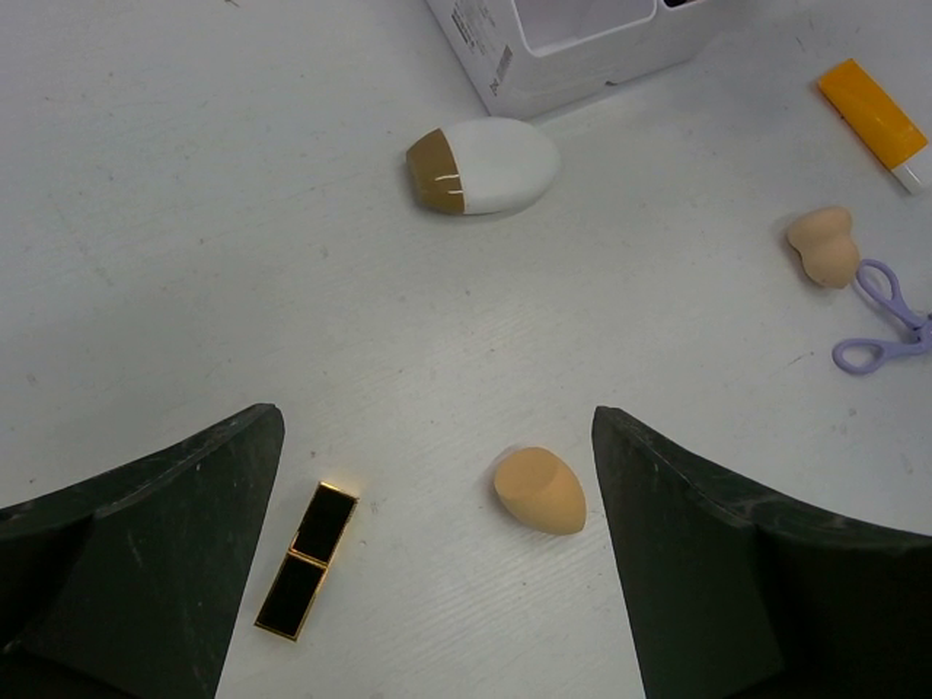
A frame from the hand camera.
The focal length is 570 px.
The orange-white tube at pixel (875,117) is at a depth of 43.1 cm.
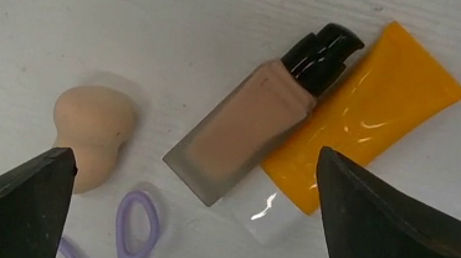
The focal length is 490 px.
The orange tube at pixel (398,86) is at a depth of 21.2 cm.
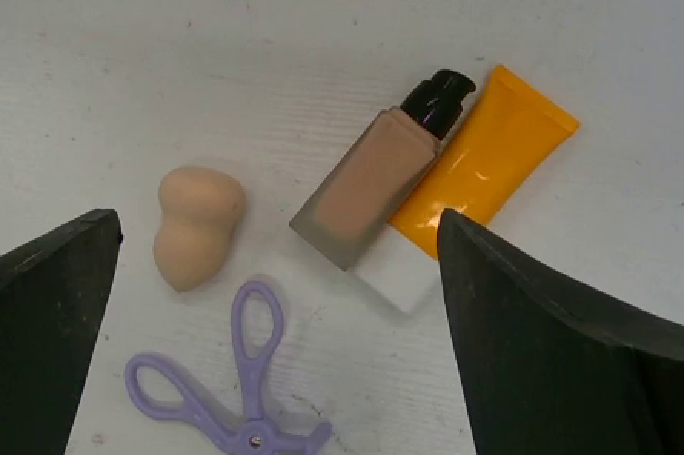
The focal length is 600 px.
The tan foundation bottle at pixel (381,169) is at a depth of 25.5 cm.
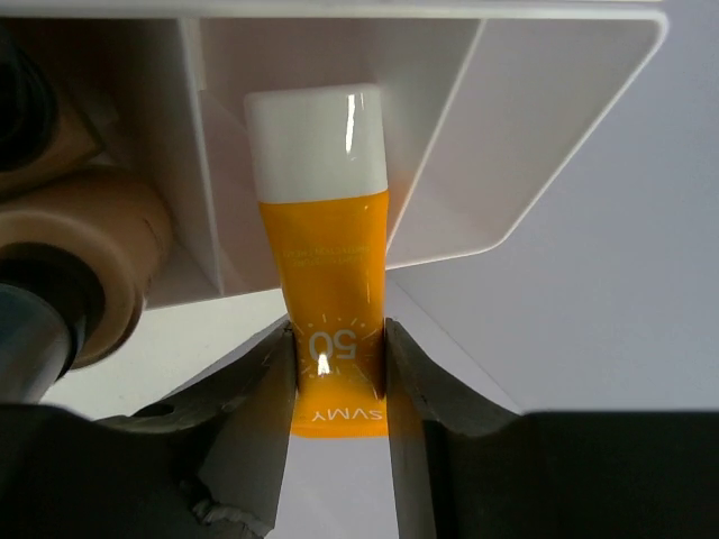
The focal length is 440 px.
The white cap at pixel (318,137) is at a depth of 10.4 cm.
